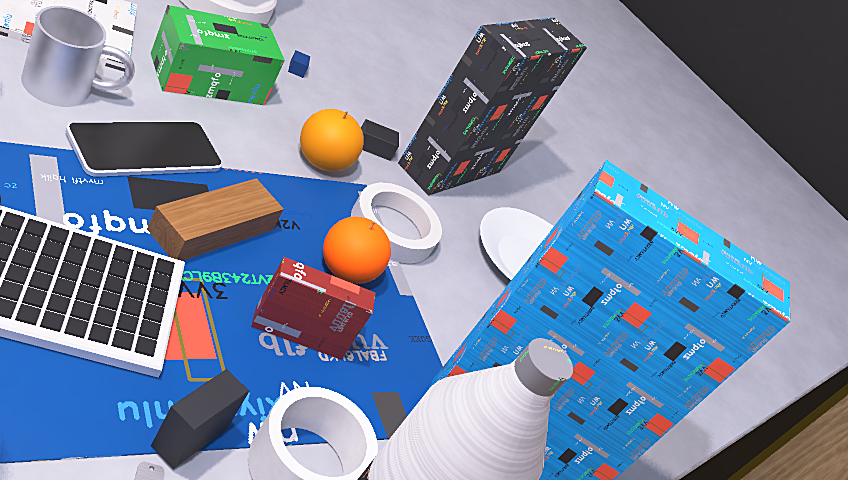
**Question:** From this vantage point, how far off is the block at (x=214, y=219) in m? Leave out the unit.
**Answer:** 0.887

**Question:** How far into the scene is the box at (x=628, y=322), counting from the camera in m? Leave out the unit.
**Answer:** 0.746

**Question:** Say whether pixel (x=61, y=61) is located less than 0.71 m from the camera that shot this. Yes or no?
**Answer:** no

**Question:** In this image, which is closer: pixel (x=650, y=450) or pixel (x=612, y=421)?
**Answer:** pixel (x=612, y=421)

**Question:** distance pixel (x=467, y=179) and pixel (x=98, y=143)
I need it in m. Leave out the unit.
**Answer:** 0.472

